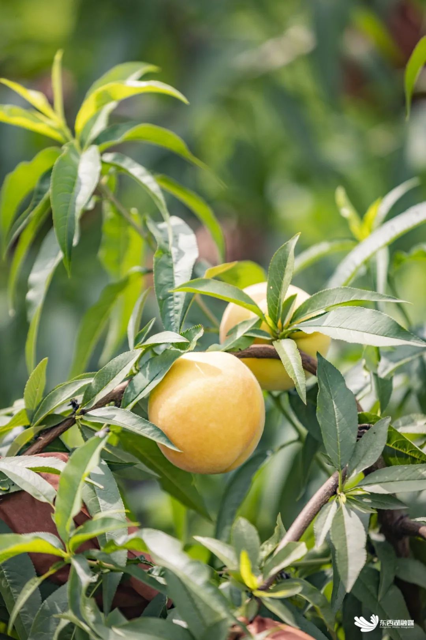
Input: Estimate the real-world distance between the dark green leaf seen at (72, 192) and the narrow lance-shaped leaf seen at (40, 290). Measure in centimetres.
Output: 7.3cm
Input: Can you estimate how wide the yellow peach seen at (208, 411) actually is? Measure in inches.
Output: 2.7in
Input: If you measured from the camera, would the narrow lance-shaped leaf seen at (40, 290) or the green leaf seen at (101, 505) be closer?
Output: The green leaf
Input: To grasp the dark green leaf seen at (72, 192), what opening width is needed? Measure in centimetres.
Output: 2.7cm
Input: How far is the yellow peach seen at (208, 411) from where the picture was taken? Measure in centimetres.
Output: 58.3cm
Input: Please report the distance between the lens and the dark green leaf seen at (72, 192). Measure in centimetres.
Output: 66.6cm
